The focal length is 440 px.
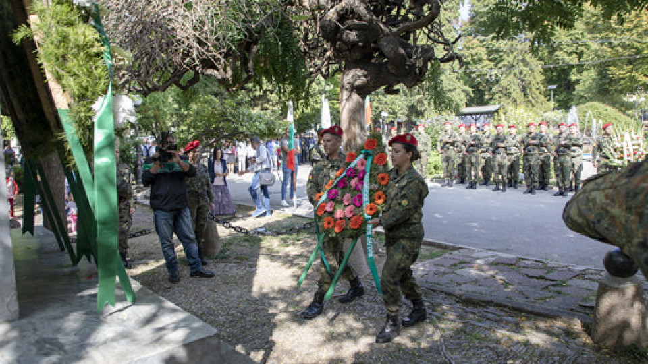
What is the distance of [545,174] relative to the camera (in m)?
14.8

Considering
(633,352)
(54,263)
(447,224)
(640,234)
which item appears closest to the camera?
(640,234)

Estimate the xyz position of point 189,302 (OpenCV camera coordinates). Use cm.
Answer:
(-171, 154, 563)

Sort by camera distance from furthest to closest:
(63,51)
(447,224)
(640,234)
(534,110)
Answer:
(534,110) > (447,224) > (63,51) > (640,234)

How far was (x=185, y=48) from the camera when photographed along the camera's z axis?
6086mm

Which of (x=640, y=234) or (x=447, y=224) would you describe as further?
(x=447, y=224)

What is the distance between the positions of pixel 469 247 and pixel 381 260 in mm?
1783

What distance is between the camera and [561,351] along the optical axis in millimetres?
3914

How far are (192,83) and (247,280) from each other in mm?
3476

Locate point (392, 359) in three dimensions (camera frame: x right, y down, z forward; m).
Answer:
(0.61, 1.58, 3.95)

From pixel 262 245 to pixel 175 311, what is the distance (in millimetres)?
5557

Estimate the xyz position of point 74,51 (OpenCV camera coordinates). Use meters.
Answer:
(-1.61, -0.84, 2.87)

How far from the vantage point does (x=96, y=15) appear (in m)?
3.04

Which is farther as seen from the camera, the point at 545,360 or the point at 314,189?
the point at 314,189

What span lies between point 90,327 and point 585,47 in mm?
43464

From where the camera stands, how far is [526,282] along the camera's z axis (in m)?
5.80

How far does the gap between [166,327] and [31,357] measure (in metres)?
0.71

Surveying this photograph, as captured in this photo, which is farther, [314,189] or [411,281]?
[314,189]

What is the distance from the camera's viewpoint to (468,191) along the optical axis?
603 inches

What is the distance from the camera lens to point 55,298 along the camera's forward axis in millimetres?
3316

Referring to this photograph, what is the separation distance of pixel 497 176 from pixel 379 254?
9589mm

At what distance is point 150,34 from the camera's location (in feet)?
19.8

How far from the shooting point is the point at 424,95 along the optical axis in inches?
332
